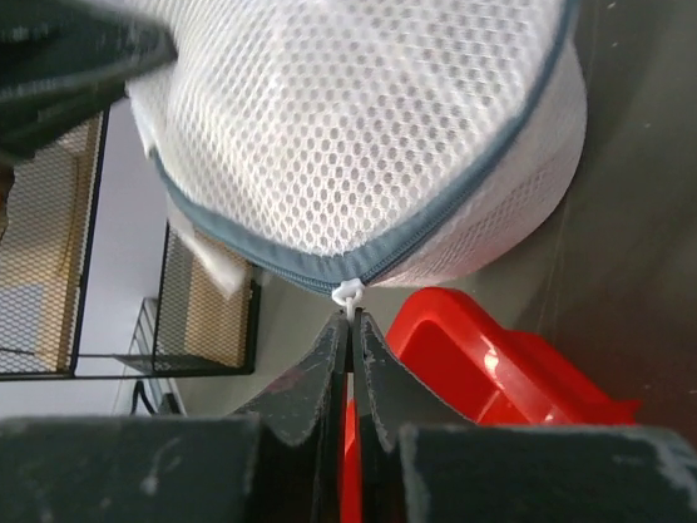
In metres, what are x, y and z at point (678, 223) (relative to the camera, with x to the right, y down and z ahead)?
(0.136, -0.015, 0.196)

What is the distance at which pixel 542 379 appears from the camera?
0.156 m

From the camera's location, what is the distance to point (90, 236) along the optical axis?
403 mm

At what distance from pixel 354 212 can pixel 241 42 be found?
0.071 meters

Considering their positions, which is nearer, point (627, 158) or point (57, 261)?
point (627, 158)

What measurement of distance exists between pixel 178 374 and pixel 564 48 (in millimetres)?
402

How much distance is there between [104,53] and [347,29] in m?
0.097

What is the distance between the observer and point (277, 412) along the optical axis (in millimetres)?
78

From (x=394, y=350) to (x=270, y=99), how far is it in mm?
113

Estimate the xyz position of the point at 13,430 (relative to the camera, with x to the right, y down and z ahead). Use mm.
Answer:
(-23, 12, 35)

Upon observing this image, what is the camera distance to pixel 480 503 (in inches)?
1.19

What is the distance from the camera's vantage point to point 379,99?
0.142 meters

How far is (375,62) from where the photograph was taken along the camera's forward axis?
142 millimetres

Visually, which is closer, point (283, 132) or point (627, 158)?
point (283, 132)

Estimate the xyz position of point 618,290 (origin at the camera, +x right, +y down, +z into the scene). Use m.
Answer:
(0.120, 0.013, 0.212)

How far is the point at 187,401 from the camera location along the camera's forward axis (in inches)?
24.03

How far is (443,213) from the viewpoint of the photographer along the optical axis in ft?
0.446

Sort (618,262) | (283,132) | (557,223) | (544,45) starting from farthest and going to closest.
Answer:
(557,223)
(618,262)
(283,132)
(544,45)

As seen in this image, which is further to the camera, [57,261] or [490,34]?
[57,261]

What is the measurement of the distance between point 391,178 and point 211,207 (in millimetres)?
64

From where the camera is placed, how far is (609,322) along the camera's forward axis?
0.701 feet

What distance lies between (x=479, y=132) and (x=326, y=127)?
0.147 feet

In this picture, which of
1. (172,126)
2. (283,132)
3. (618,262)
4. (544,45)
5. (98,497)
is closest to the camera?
(98,497)
